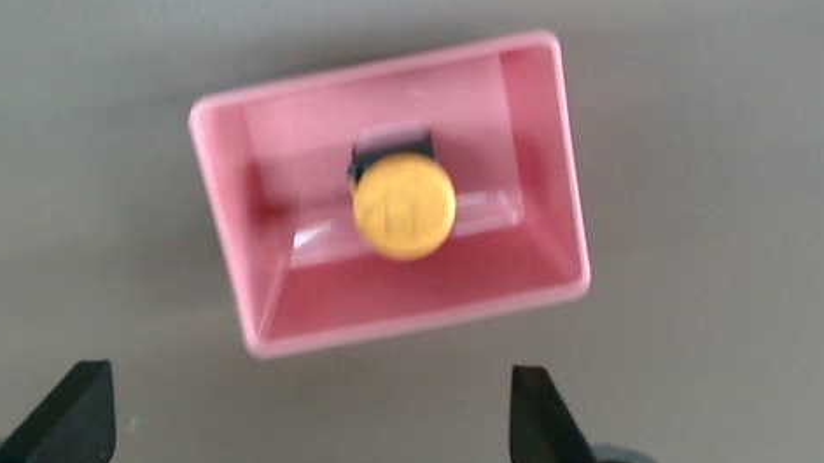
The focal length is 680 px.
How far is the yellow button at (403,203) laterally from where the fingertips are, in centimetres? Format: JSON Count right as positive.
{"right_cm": 2.7}

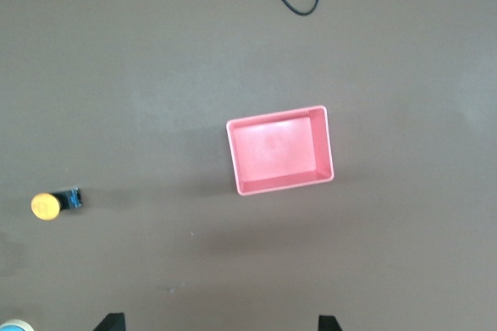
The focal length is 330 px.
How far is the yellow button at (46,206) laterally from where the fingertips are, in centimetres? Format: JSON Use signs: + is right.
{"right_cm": -27.3}

